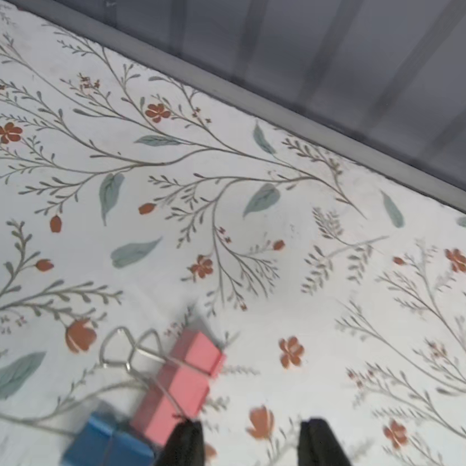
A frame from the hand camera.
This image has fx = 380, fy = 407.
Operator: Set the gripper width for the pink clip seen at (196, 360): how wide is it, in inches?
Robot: Just about 1.1 in.
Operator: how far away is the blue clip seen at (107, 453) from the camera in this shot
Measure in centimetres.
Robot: Roughly 17.3 cm from the viewpoint.
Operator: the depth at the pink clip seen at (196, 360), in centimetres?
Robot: That's 19.5 cm.
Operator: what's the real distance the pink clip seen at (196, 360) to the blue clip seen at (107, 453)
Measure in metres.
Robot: About 0.055 m, straight-line.
